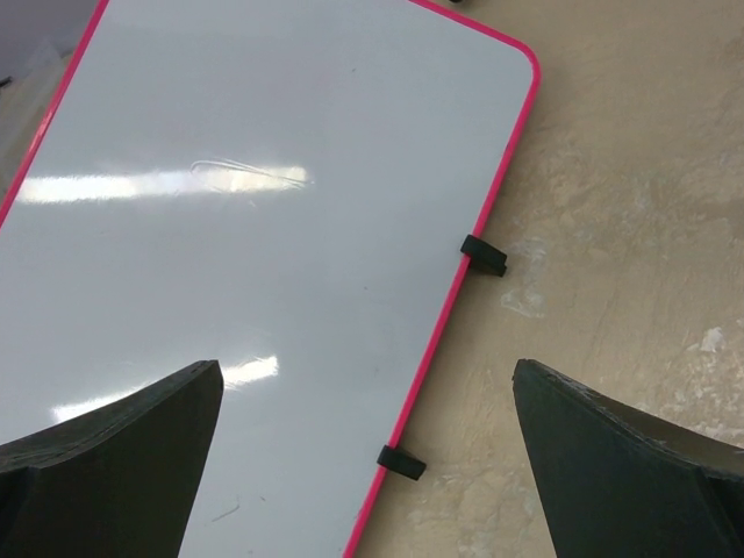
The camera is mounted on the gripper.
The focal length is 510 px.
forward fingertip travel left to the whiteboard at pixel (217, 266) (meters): 0.154
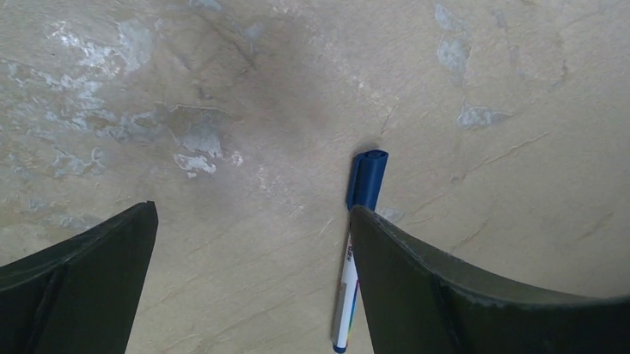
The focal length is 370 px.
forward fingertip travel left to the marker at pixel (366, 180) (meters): 0.030
